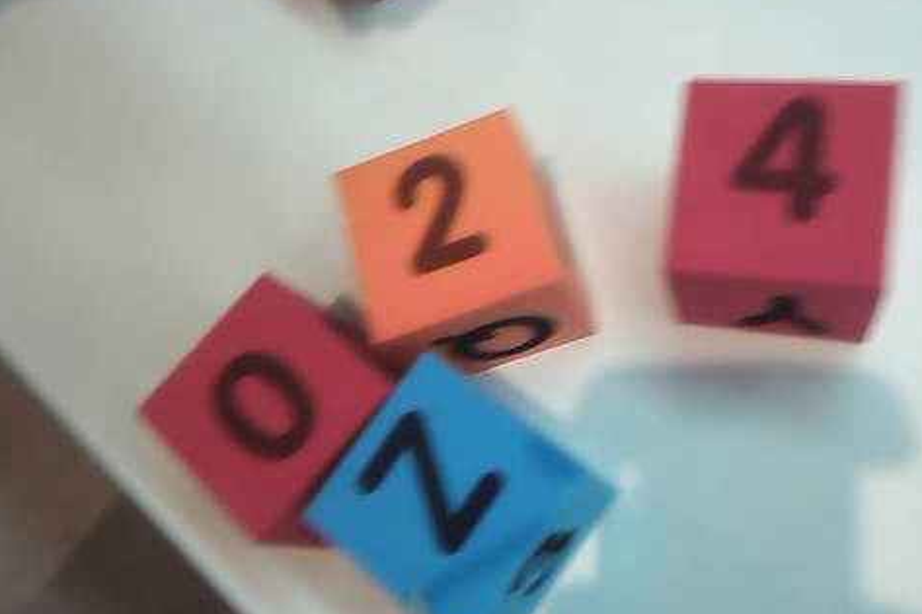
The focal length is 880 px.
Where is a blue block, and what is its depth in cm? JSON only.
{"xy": [453, 498], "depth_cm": 20.4}
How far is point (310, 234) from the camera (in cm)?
29.3
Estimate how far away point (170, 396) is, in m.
0.232
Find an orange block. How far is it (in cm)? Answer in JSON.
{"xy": [468, 277], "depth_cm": 21.8}
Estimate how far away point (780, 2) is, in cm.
27.2
